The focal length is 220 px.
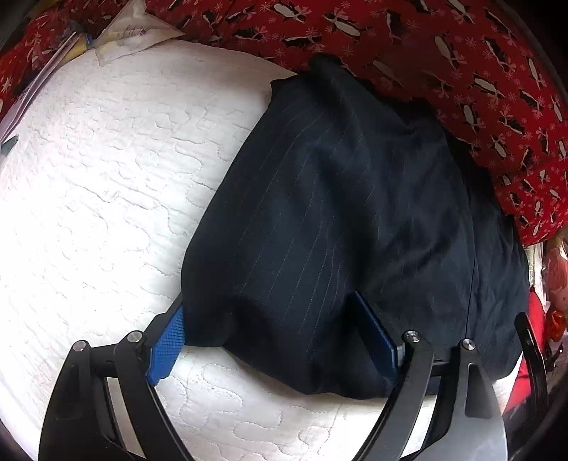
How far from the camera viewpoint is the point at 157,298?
0.113 metres

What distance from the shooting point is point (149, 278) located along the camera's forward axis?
4.56 inches

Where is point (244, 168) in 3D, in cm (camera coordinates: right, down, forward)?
(-1.7, -3.6, 11.7)

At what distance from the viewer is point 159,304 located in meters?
0.112

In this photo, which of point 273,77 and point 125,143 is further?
point 273,77

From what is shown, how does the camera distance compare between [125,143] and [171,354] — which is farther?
[125,143]

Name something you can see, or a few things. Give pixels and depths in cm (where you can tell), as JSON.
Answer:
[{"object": "dark navy pinstriped garment", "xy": [355, 212], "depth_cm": 11.5}, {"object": "white quilted mattress", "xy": [107, 176], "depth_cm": 12.9}, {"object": "plastic packet", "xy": [131, 32]}]

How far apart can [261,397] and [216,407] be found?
0.029m

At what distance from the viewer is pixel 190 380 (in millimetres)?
101

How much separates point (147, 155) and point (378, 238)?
17.3 centimetres

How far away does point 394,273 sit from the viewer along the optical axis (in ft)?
0.390

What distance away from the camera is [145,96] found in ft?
0.542

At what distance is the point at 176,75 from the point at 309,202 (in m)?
0.229

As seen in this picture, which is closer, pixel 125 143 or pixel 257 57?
pixel 125 143

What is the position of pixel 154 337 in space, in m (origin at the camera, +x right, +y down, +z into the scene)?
(-0.047, 0.041, 0.070)

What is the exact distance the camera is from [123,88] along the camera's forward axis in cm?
16.7

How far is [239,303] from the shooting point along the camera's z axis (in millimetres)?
91

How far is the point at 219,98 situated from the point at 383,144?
15.6cm
